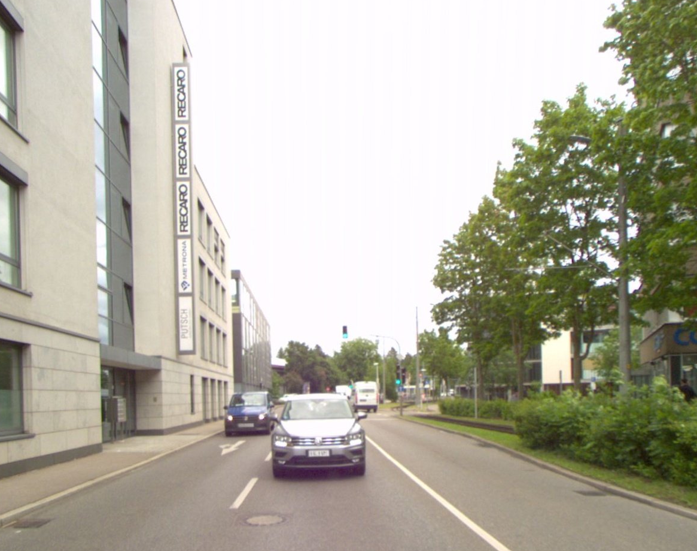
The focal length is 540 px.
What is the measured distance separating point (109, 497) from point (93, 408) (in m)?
6.26

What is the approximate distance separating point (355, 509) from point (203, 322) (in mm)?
24674

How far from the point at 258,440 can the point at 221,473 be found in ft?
28.0

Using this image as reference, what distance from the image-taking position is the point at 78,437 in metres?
13.3

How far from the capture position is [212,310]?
34200 millimetres

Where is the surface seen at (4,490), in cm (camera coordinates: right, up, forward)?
(-643, -391, 909)

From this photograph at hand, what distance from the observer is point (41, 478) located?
34.5 ft

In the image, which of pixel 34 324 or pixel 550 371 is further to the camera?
pixel 550 371

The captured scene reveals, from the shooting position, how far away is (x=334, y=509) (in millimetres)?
7649

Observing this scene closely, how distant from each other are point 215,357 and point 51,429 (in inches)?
922

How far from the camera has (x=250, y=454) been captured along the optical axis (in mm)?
15148

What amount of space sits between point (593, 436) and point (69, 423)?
39.3ft

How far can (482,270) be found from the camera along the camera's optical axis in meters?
33.0

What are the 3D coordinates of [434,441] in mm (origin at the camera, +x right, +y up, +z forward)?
(3069, -6025, 19365)

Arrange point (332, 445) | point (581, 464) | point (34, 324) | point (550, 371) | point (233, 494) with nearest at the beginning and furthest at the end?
1. point (233, 494)
2. point (332, 445)
3. point (581, 464)
4. point (34, 324)
5. point (550, 371)

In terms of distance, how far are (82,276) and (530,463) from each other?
12560 mm

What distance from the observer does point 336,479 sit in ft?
34.3

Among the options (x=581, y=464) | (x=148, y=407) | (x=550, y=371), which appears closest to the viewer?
(x=581, y=464)

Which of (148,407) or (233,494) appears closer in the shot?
(233,494)

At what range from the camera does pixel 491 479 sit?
1075 centimetres

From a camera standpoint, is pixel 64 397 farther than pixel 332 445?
Yes

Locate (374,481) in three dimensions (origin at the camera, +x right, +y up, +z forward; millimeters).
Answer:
(502, -4036, 10247)

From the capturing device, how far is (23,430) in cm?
1101
